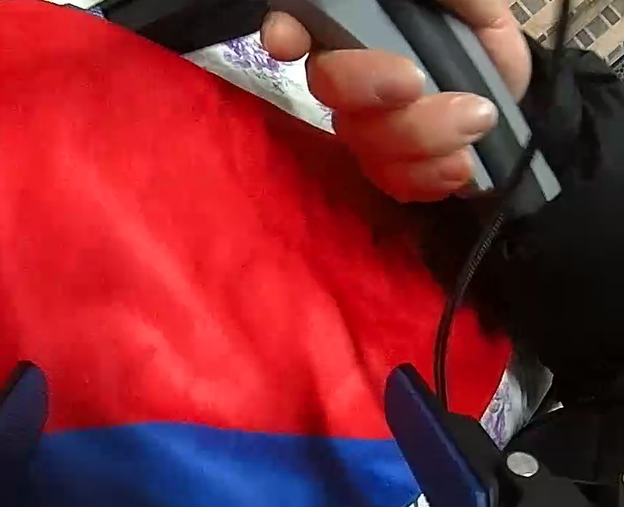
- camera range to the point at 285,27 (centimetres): 12.2
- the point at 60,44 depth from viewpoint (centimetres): 12.3
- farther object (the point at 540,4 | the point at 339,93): point at 540,4
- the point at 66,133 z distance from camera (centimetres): 12.0
